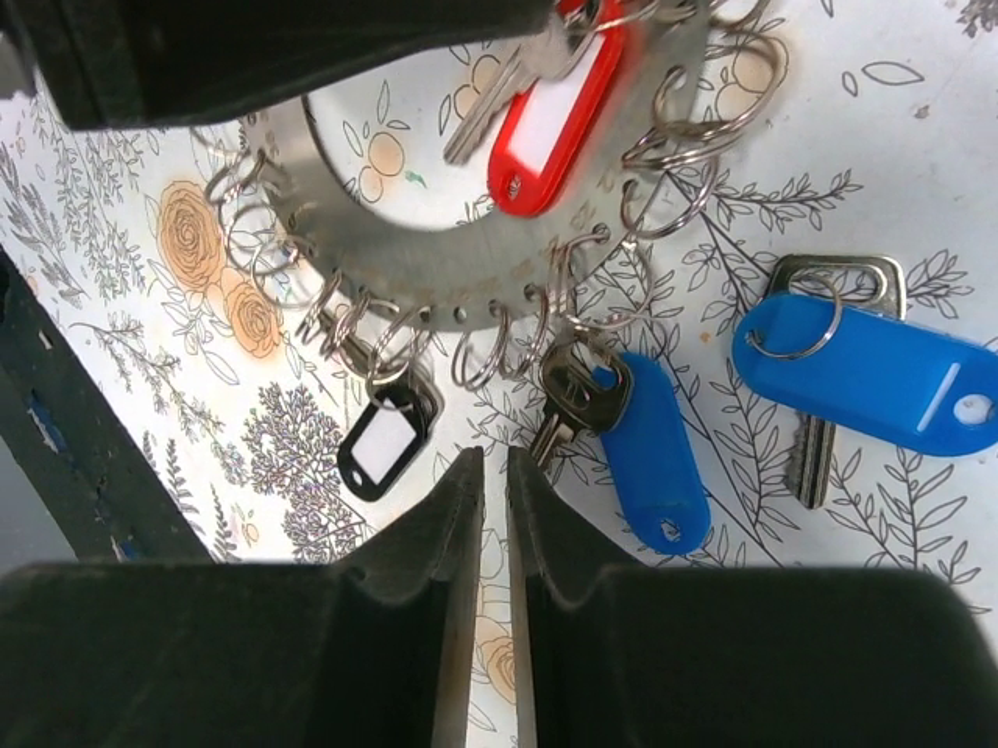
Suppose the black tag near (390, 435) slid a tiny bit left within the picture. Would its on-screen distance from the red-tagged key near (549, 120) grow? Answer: yes
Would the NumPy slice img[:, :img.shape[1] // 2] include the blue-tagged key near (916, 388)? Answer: no
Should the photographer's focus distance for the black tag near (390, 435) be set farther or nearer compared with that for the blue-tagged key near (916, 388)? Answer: farther
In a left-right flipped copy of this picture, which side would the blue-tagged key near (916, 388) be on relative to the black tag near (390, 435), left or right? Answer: left
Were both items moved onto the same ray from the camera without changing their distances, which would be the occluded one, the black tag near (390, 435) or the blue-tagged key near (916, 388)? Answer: the black tag
